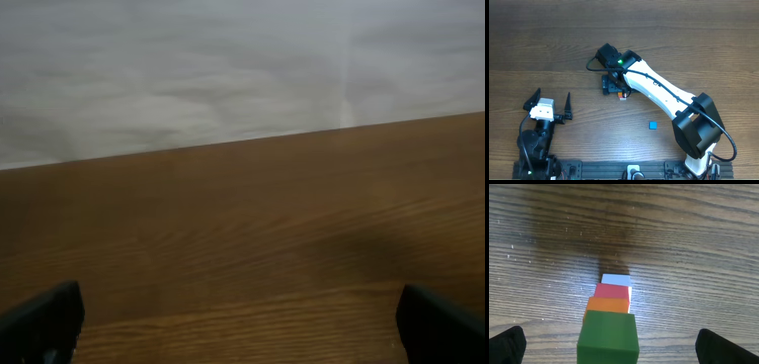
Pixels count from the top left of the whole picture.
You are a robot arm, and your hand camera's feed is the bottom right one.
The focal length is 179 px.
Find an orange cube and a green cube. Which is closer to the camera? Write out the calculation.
Orange cube: pixel (608, 305), depth ≈ 11.4 cm
Green cube: pixel (608, 344), depth ≈ 7.6 cm
Compare the depths: 7.6 < 11.4
Closer to the camera: green cube
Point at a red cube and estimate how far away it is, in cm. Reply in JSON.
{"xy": [613, 290], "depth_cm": 13.3}
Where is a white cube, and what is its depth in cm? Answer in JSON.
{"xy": [616, 280], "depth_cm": 16.2}
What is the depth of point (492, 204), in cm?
15.1
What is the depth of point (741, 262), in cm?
16.1
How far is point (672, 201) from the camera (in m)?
0.144
